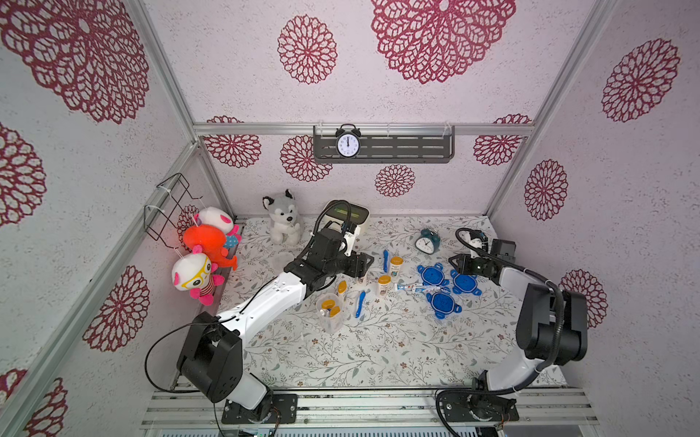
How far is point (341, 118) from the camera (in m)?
0.94
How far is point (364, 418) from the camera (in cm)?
74.7
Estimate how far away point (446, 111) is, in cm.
92.5
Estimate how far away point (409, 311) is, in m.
0.95
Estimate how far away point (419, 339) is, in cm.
88.9
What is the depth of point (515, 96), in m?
0.89
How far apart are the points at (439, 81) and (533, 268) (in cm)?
74.1
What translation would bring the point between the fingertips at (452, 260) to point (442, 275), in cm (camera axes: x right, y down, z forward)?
-1.7, 6.4, 5.6
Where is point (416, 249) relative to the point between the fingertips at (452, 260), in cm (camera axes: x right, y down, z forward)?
-9.5, -3.4, 13.4
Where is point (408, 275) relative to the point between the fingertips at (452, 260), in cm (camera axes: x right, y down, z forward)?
-14.6, 6.2, 6.8
